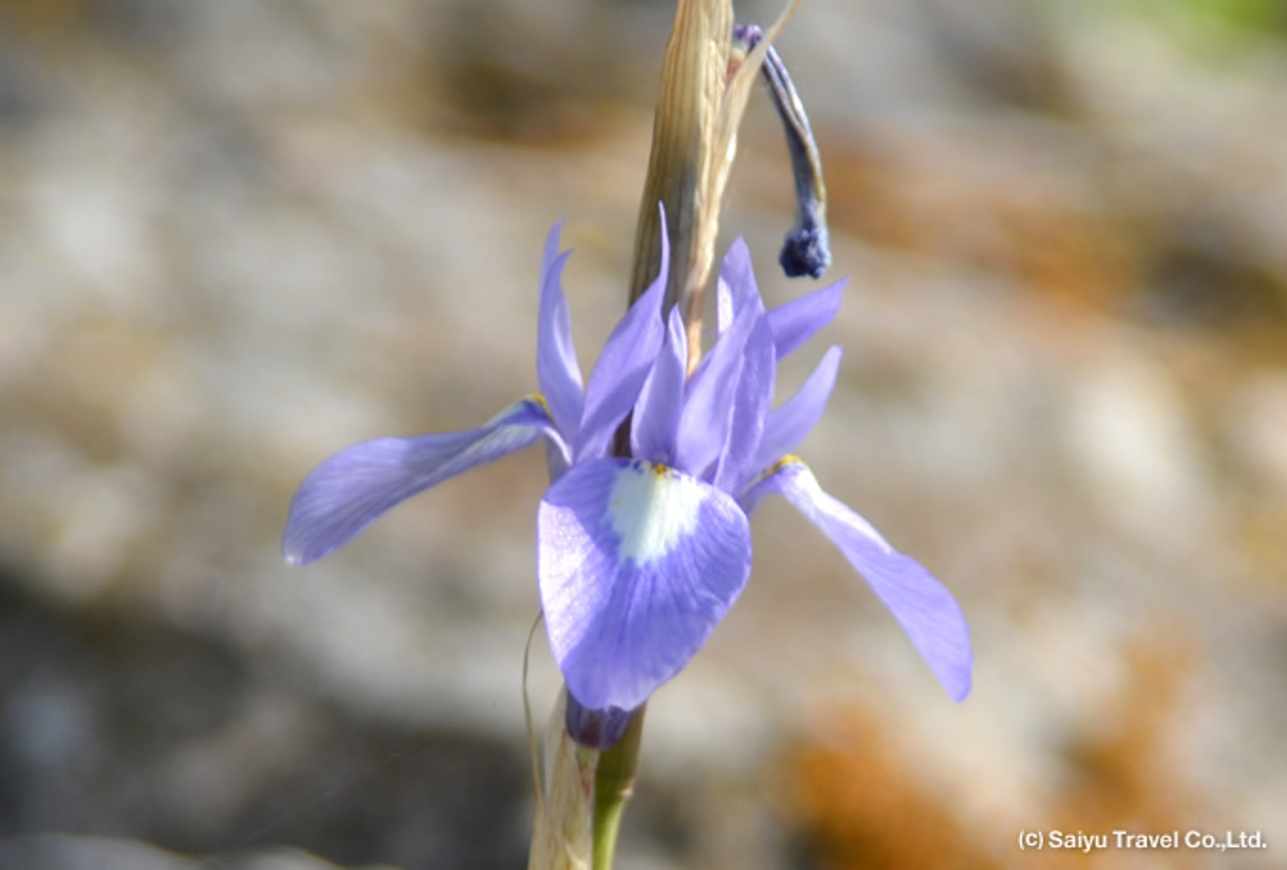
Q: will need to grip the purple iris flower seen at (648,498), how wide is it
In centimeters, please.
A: 3.4 centimeters or so.
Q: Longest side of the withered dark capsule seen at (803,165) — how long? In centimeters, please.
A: It comes to about 1.5 centimeters.
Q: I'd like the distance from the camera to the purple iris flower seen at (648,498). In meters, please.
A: Around 0.093 meters.
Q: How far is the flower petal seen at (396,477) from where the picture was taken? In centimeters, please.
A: Depth: 9.9 centimeters.
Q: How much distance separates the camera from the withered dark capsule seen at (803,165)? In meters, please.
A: Looks like 0.103 meters.
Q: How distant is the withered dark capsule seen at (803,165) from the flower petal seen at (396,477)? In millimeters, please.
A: That's roughly 29 millimeters.
